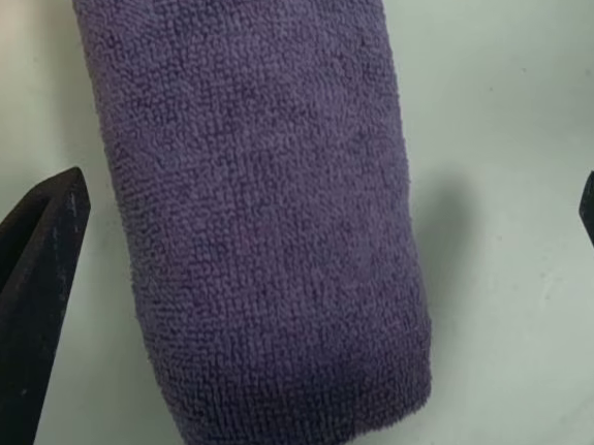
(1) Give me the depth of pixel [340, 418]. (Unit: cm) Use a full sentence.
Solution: The depth of pixel [340, 418] is 11.4 cm.
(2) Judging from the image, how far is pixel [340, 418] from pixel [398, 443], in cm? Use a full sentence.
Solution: The segment joining pixel [340, 418] and pixel [398, 443] has a length of 5.0 cm.
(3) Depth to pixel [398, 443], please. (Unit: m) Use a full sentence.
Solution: The distance from the camera to pixel [398, 443] is 0.157 m.
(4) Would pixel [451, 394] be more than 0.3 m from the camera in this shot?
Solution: no
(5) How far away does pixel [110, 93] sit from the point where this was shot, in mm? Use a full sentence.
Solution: The camera sees pixel [110, 93] at a depth of 117 mm.
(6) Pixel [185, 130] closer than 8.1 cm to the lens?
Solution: no
